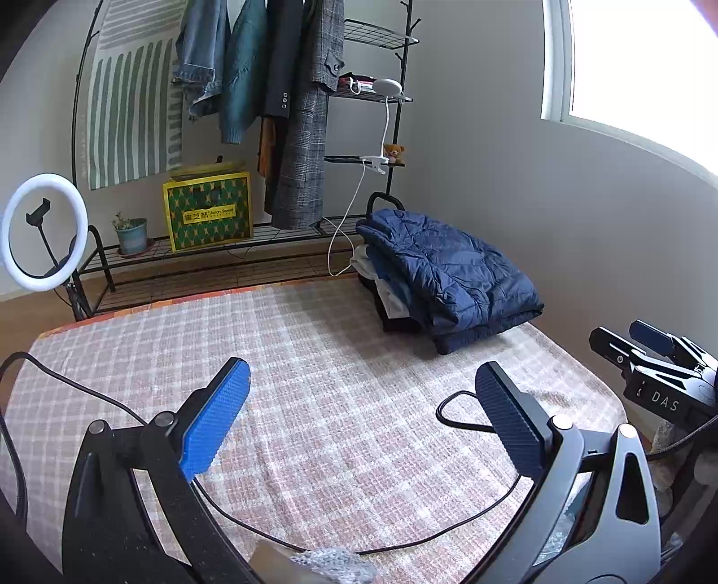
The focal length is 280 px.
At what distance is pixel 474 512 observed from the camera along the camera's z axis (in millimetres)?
213

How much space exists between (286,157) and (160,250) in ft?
2.010

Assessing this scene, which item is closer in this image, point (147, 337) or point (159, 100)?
point (147, 337)

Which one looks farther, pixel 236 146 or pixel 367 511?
pixel 236 146

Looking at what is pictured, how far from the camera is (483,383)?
10.0cm

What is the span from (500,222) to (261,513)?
4.207 feet

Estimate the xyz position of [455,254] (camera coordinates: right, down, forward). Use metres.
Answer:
(0.187, -0.065, 0.519)

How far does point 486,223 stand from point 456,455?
3.739 feet

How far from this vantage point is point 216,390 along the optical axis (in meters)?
0.081

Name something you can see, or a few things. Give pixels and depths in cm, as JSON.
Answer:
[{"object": "navy quilted jacket", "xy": [453, 274], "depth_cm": 45.6}, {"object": "checked pink blanket", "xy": [350, 404], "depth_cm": 34.6}]

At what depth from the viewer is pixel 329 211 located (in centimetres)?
138.9

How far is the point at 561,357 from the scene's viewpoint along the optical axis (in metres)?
0.453

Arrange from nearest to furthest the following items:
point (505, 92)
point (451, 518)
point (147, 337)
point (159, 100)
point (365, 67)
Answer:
point (451, 518) → point (147, 337) → point (159, 100) → point (505, 92) → point (365, 67)

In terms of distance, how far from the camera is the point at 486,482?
0.818 feet

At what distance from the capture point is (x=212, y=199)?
33.53 inches

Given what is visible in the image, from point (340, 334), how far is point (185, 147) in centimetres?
93.6

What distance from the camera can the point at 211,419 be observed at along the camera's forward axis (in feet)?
0.240

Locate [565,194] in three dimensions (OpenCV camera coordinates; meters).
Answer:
(0.785, -0.355, 0.810)
